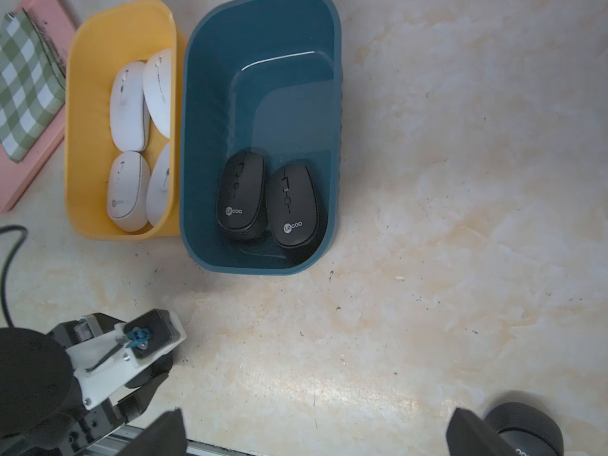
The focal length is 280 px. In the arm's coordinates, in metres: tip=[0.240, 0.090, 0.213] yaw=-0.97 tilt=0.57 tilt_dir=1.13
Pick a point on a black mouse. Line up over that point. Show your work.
Black mouse: at (297, 219)
Going straight down, the gripper lands at: (379, 312)
Gap right in the image ≈ -0.077 m
Gap up in the image ≈ 0.088 m
Image right, in the arm's axes = (cos(yaw), sin(yaw)) = (cos(-0.97), sin(-0.97)) = (0.565, -0.825)
Image up, in the arm's axes = (-sin(yaw), cos(yaw)) = (0.825, 0.565)
Move = gap right × image right + gap up × image up = -0.077 × (0.565, -0.825) + 0.088 × (0.825, 0.565) = (0.029, 0.113) m
New position = tip + move = (0.240, 0.090) + (0.029, 0.113) = (0.269, 0.203) m
Distance to move = √(0.029² + 0.113²) = 0.117 m
Lined up already (within 0.02 m)? 0.117 ≥ 0.02, so no
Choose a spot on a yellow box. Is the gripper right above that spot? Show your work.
Yellow box: at (121, 36)
Going straight down, the gripper lands at: (379, 312)
Gap right in the image ≈ -0.298 m
Gap up in the image ≈ 0.296 m
Image right, in the arm's axes = (cos(yaw), sin(yaw)) = (cos(-0.97), sin(-0.97)) = (0.565, -0.825)
Image up, in the arm's axes = (-sin(yaw), cos(yaw)) = (0.825, 0.565)
Move = gap right × image right + gap up × image up = -0.298 × (0.565, -0.825) + 0.296 × (0.825, 0.565) = (0.076, 0.413) m
New position = tip + move = (0.240, 0.090) + (0.076, 0.413) = (0.316, 0.503) m
Distance to move = √(0.076² + 0.413²) = 0.420 m
Lined up (within 0.02 m)? 0.420 ≥ 0.02, so no
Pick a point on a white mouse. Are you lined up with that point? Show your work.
White mouse: at (129, 119)
Going straight down, the gripper lands at: (379, 312)
Gap right in the image ≈ -0.304 m
Gap up in the image ≈ 0.212 m
Image right, in the arm's axes = (cos(yaw), sin(yaw)) = (cos(-0.97), sin(-0.97)) = (0.565, -0.825)
Image up, in the arm's axes = (-sin(yaw), cos(yaw)) = (0.825, 0.565)
Move = gap right × image right + gap up × image up = -0.304 × (0.565, -0.825) + 0.212 × (0.825, 0.565) = (0.003, 0.371) m
New position = tip + move = (0.240, 0.090) + (0.003, 0.371) = (0.243, 0.461) m
Distance to move = √(0.003² + 0.371²) = 0.371 m
Lined up (within 0.02 m)? 0.371 ≥ 0.02, so no
